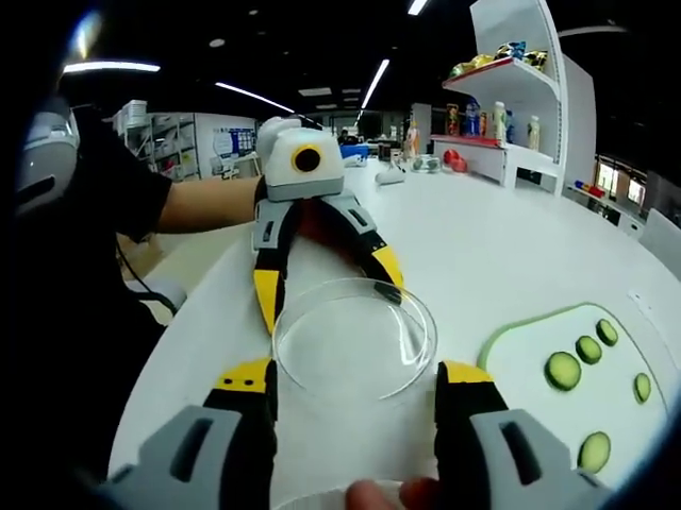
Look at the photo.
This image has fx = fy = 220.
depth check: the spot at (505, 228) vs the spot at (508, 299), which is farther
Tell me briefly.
The spot at (505, 228) is more distant.
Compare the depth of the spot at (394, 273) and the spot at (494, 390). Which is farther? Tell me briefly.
The spot at (394, 273) is the more distant one.
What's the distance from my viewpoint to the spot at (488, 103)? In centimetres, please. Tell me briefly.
Maybe 94.8 centimeters.
